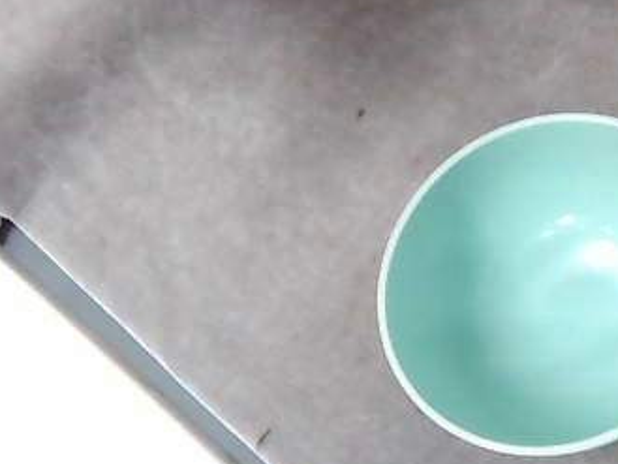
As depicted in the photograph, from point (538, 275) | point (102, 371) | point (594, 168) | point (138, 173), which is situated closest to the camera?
point (594, 168)

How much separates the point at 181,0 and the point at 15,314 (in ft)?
0.644

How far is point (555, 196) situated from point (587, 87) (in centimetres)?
6.7

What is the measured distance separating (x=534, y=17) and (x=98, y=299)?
0.254 m

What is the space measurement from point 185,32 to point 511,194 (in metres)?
0.248

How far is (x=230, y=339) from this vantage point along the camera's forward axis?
39.6 cm

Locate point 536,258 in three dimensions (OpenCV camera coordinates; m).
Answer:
(0.088, 0.010, 0.323)

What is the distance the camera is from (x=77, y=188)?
0.489m

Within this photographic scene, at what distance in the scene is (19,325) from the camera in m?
0.469

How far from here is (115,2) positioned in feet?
1.755

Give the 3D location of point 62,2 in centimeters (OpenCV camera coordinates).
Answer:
(-14.8, -13.9, 56.1)

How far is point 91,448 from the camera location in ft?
1.354

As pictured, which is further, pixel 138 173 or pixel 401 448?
pixel 138 173

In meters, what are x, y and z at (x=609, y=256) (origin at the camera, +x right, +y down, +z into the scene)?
(0.114, 0.009, 0.313)

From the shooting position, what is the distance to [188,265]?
0.427 m

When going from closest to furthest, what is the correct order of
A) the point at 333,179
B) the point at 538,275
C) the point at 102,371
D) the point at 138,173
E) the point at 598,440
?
the point at 598,440, the point at 538,275, the point at 333,179, the point at 102,371, the point at 138,173

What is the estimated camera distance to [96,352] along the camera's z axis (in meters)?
0.436

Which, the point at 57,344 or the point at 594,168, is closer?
the point at 594,168

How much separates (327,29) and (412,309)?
194 mm

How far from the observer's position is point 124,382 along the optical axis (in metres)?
0.419

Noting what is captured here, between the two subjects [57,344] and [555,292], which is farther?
[57,344]

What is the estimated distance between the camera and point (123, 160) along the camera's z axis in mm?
479

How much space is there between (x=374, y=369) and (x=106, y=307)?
0.158 metres
